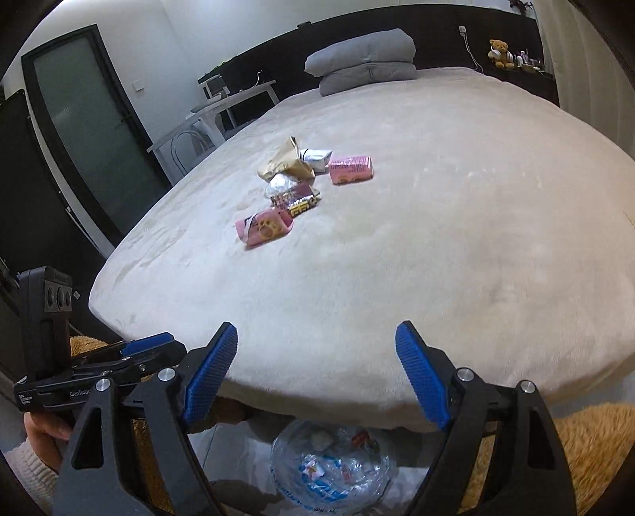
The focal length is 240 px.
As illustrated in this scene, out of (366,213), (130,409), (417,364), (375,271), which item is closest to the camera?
(130,409)

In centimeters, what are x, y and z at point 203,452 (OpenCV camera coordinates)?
(-35.7, 60.8, 54.5)

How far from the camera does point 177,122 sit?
4.935ft

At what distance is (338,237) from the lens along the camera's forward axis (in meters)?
0.251

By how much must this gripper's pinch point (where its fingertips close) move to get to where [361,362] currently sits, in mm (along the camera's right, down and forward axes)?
(36, 42, 51)

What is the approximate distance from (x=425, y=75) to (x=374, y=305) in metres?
1.545

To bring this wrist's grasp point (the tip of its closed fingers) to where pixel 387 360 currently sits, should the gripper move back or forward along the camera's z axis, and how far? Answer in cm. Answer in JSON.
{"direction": "forward", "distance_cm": 4.3}

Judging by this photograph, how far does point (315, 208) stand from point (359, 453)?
0.541 m

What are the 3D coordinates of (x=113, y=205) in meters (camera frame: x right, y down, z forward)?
(-1.250, -0.361, 1.102)

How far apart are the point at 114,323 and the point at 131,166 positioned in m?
1.412

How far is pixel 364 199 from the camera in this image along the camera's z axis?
286 millimetres

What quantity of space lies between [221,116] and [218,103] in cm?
101.8

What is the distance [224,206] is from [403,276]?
36.1 centimetres

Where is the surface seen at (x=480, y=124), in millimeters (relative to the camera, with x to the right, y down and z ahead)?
(338, -284, 348)

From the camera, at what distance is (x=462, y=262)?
0.599 feet

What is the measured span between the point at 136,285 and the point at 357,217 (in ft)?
1.305

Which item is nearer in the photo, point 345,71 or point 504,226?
point 504,226

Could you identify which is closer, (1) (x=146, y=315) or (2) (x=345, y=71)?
(1) (x=146, y=315)

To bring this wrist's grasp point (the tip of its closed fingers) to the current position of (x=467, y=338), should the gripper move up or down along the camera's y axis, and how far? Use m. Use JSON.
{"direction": "down", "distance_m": 0.021}

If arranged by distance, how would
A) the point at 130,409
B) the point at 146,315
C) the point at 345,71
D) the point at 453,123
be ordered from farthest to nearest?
the point at 345,71
the point at 453,123
the point at 146,315
the point at 130,409

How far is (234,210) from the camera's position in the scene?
1.335ft

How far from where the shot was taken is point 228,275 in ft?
0.947

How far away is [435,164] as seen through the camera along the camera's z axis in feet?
0.953

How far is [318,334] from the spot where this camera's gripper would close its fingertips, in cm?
8.0

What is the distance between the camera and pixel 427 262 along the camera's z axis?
0.645 feet

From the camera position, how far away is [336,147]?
44.1 centimetres

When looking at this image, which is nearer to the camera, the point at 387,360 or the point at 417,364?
the point at 417,364
